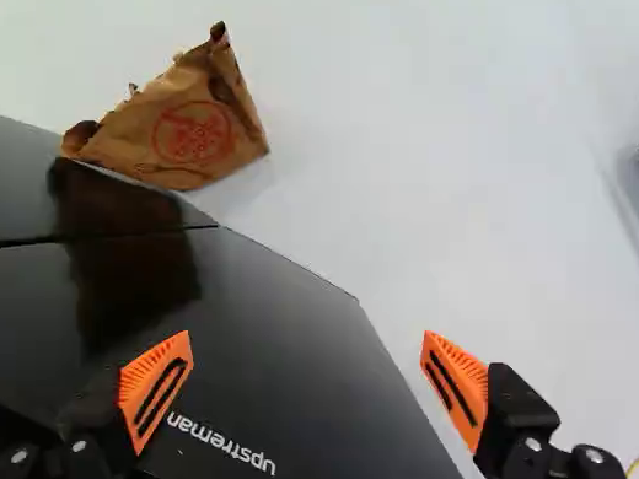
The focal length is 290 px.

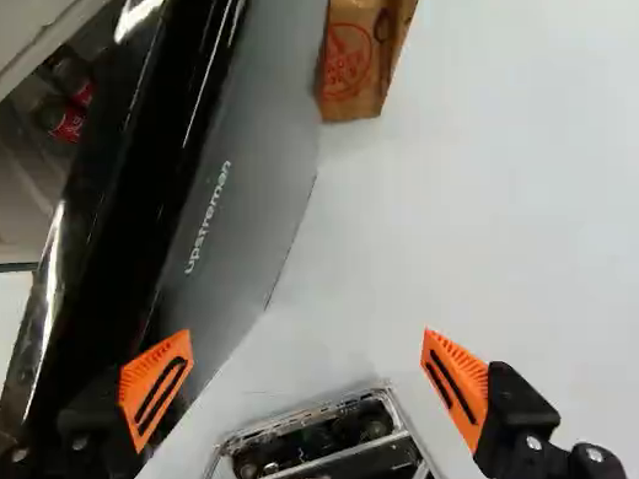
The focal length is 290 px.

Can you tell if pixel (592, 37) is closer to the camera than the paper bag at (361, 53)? no
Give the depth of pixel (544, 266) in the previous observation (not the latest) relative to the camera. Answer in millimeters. 952
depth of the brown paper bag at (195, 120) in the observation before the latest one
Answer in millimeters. 670
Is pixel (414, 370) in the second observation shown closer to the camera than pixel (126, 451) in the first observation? no
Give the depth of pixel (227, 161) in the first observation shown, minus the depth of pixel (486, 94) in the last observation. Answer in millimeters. -143
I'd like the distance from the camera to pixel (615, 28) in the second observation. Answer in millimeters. 1001
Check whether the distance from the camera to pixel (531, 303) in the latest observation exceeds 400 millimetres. yes
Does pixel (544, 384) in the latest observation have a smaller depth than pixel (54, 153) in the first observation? no
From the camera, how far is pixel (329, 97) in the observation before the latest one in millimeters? 894
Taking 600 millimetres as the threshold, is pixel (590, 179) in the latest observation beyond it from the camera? yes
